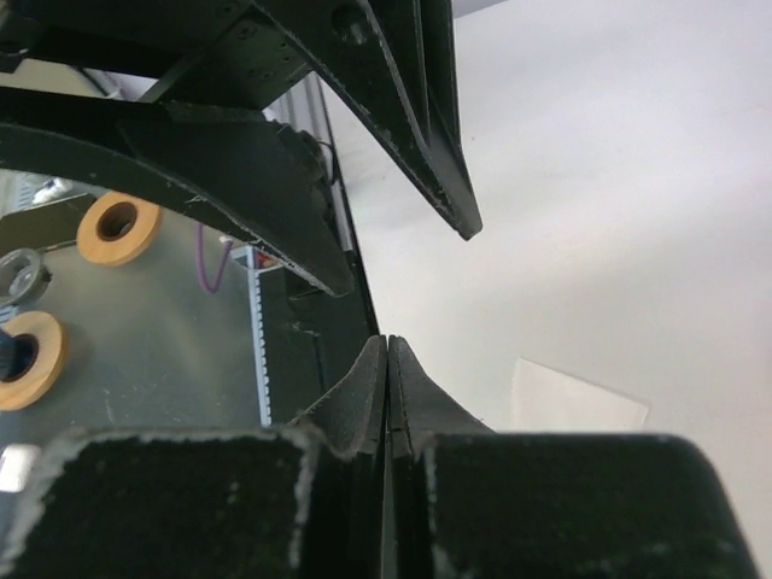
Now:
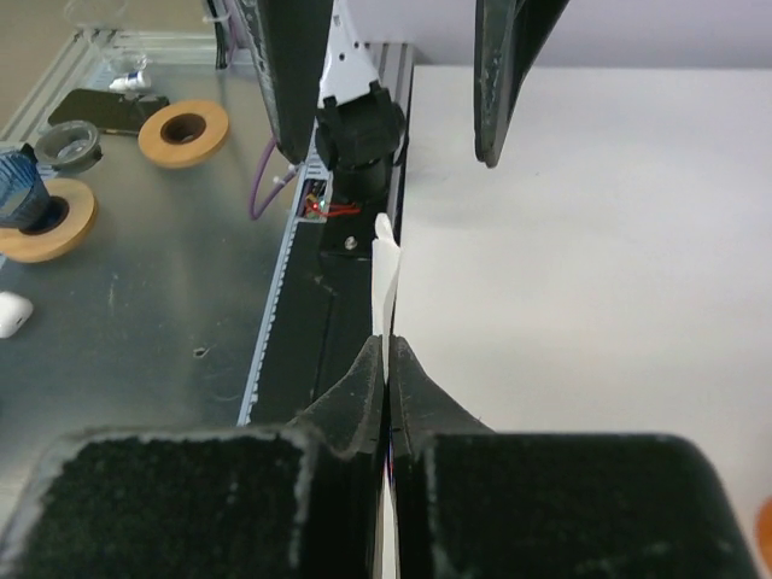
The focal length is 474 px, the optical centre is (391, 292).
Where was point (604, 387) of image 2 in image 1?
[606, 336]
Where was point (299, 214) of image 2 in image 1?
[257, 266]
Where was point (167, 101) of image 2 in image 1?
[93, 198]
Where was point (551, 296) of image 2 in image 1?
[526, 261]
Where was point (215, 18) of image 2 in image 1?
[105, 96]
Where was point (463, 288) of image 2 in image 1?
[438, 284]
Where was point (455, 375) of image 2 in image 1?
[457, 375]
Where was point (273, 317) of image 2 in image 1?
[266, 379]
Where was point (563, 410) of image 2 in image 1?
[573, 374]
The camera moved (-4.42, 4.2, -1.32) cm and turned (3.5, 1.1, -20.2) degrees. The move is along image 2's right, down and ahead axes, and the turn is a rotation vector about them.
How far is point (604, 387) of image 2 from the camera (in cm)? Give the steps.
In image 1: (606, 336)
Lens distortion: small
Corrected for the turn = (606, 336) rotated by (-3.5, -1.1, 20.2) degrees = (564, 435)
Parallax in y = 435 - 387 = 48 px
Pixels from centre = 435 - 292 = 143 px
Depth = (focal length * move down - pixels from centre * move ahead) / parallax = (474 * 4.2 - 143 * (-1.32)) / 48 = (1990.8 - (-188.76)) / 48 = 2179.56 / 48 = 45.4 cm
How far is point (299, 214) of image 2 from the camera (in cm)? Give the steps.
In image 1: (257, 266)
Lens distortion: small
Corrected for the turn = (257, 266) rotated by (-3.5, -1.1, 20.2) degrees = (260, 248)
Parallax in x = 260 - 299 = -39 px
Pixels from centre = 260 - 391 = -131 px
Depth = (focal length * move right - pixels from centre * move ahead) / parallax = (474 * (-4.42) - (-131) * (-1.32)) / (-39) = (-2095.08 - 172.92) / (-39) = -2268 / (-39) = 58.2 cm
